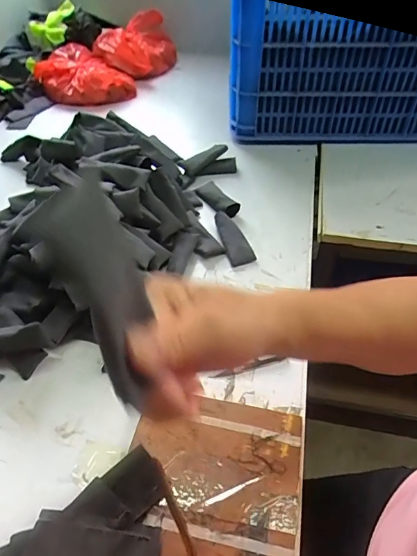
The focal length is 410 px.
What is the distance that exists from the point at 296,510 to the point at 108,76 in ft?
3.297

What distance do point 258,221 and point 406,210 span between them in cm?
26.9

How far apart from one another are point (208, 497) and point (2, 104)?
39.66 inches

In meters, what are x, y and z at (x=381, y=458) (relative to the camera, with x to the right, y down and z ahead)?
(0.480, 0.499, 1.137)

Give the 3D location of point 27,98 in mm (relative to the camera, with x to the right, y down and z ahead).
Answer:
(-461, -457, 1044)

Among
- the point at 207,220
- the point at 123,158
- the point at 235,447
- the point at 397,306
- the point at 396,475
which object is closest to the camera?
the point at 397,306

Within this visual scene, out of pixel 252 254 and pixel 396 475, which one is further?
pixel 252 254

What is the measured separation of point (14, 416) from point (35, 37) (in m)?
1.091

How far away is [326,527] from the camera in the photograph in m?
0.519

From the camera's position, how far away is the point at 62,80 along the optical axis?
3.448ft

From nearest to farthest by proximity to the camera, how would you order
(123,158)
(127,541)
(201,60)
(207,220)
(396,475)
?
(127,541), (396,475), (123,158), (207,220), (201,60)

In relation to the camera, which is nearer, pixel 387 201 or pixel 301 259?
pixel 301 259

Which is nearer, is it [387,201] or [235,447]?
[235,447]

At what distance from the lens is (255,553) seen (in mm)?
371

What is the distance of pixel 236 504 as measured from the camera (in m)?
0.398

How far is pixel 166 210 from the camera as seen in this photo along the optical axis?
64.1 centimetres

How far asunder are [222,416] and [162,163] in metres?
0.474

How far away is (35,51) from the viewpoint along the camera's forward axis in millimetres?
1169

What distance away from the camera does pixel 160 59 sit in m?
1.190

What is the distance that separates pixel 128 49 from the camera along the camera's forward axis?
1.087 m

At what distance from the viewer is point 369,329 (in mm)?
305

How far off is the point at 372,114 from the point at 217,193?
0.354 metres

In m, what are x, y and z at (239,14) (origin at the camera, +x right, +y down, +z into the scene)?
(0.057, -0.485, 0.756)
